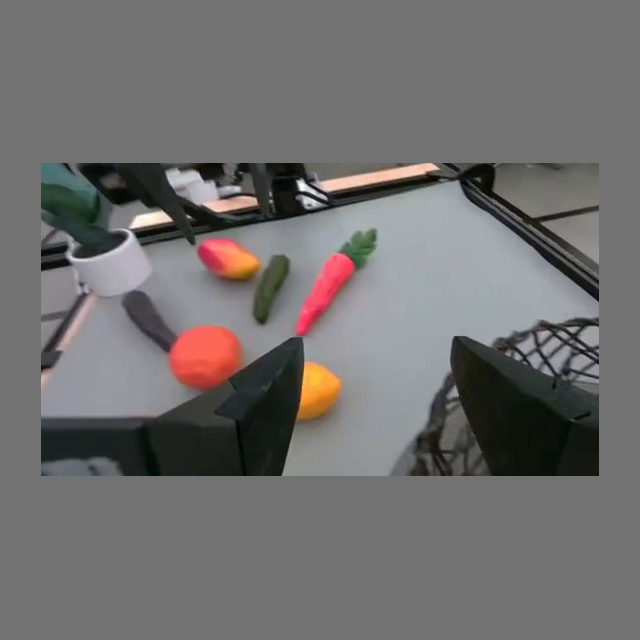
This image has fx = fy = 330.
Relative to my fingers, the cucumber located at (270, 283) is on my left.
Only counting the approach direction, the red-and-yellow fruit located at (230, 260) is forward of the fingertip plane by 39 centimetres.
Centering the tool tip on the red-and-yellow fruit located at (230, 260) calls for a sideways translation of 19 centimetres to the left.
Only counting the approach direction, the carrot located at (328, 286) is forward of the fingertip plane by 33 centimetres.
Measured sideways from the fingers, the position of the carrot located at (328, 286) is 3 centimetres to the left.
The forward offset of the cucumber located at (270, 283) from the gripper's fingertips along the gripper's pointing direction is 36 centimetres.
